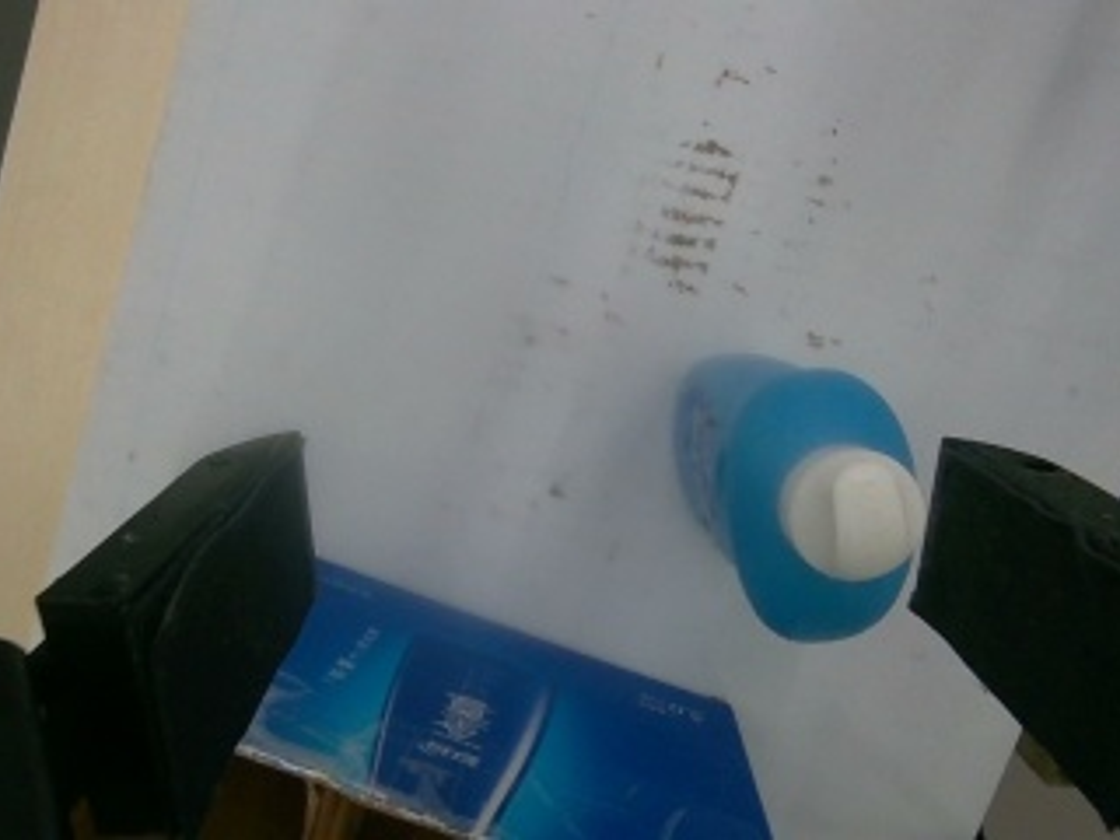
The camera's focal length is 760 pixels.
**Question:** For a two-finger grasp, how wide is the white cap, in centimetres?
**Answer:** 3.2 centimetres.

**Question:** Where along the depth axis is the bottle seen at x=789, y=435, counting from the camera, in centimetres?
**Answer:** 20.4 centimetres.

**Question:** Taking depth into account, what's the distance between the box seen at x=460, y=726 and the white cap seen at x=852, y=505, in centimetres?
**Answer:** 17.2 centimetres.

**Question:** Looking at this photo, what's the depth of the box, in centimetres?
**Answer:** 28.1 centimetres.

